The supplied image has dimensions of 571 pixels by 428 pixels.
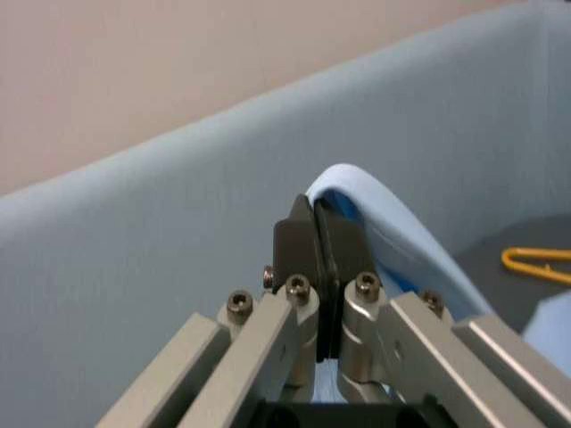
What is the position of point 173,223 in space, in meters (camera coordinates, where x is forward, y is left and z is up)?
(0.497, 0.189, -0.010)

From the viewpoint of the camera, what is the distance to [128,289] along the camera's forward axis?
1.631 ft

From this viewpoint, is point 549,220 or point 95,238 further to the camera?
point 549,220

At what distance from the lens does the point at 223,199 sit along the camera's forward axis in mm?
512

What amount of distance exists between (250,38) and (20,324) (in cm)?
54.4

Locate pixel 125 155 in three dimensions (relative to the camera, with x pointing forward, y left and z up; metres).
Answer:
(0.496, 0.273, 0.078)

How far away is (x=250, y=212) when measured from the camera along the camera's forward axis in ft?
1.73

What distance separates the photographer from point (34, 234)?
17.79 inches

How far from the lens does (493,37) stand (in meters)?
0.58

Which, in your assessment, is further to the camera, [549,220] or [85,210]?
[549,220]

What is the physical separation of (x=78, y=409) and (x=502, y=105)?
952 millimetres

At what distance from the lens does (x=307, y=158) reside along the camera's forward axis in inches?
21.02

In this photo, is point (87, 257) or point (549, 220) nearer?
point (87, 257)

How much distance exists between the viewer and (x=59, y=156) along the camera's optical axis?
0.53m

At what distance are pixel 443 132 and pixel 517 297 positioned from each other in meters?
0.27

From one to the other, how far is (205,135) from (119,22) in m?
0.21

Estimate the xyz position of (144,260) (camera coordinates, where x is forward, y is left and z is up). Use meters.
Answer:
(0.496, 0.239, -0.058)

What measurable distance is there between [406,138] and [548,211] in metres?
0.43

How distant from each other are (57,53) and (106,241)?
0.846 ft

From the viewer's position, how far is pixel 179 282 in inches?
20.35

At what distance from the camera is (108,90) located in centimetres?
52.6
